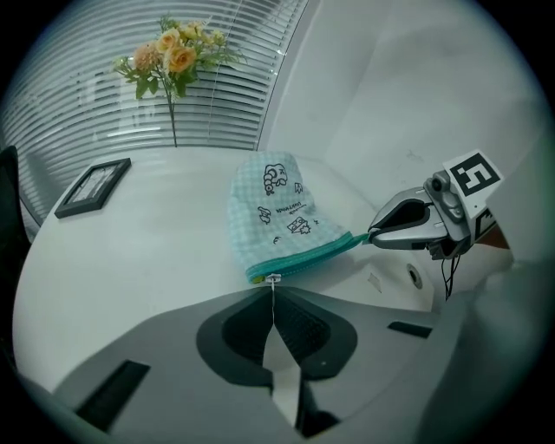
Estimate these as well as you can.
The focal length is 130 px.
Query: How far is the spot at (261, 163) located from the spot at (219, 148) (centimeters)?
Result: 28.2 cm
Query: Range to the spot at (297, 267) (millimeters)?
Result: 130 mm
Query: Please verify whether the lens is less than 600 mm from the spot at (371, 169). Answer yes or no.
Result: yes
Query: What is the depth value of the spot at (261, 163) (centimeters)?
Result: 17.2 cm
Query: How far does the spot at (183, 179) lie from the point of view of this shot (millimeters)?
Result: 211 mm
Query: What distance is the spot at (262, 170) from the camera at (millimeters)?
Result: 172 mm
